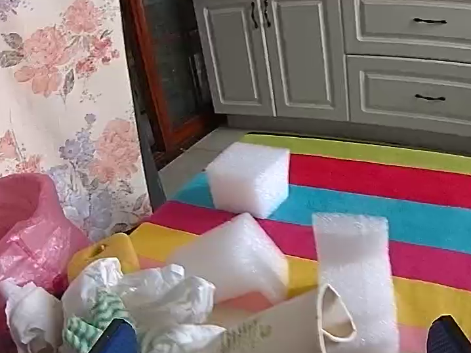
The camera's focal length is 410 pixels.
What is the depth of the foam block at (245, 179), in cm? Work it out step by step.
True size ≈ 8.6 cm
Opposite edges: (205, 173), (288, 186)
Apparent size = √((288 − 205)² + (186 − 173)²) = 84 px
Distance from the camera = focal length × true size / apparent size = 410 × 8.6 / 84 = 42.0 cm
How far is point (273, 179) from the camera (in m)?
0.397
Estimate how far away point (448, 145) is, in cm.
164.8
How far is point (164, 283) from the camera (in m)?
0.247
